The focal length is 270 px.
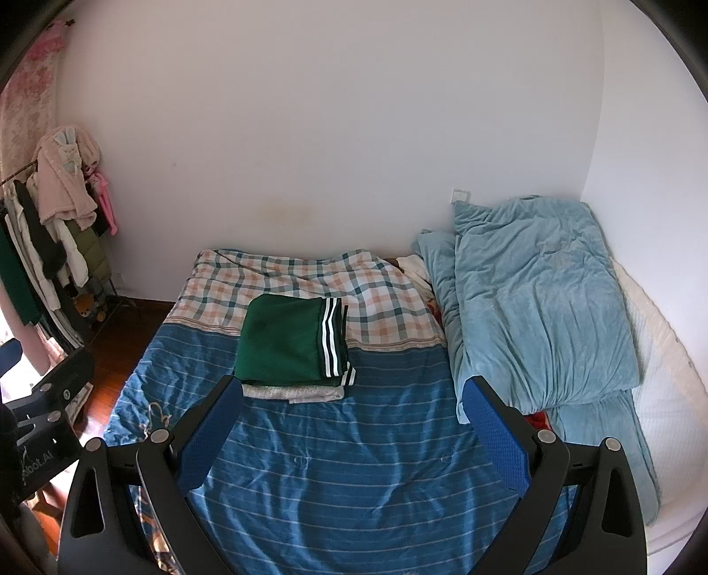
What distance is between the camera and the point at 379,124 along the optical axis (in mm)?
1032

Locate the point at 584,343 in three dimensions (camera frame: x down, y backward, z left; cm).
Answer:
(16.6, -74.4, -87.9)

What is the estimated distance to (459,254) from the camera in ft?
4.060

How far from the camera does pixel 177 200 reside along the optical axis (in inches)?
48.02

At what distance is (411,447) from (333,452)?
252 millimetres

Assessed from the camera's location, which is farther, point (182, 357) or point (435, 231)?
point (435, 231)

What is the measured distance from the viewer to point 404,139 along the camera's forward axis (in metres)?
1.078

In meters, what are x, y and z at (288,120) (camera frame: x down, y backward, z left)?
(-0.808, -1.004, 0.293)

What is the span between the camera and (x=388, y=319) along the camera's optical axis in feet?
3.915

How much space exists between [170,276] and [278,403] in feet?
4.328

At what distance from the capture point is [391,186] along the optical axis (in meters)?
1.253

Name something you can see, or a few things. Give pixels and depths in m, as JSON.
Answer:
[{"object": "folded green garment", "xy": [288, 345], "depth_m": 0.854}]

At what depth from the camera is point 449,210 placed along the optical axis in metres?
1.339

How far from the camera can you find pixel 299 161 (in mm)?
1149

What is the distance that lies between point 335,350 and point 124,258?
1.791 meters

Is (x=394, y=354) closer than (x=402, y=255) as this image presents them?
Yes

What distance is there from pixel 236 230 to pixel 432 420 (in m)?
1.338

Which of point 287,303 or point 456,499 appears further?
point 287,303
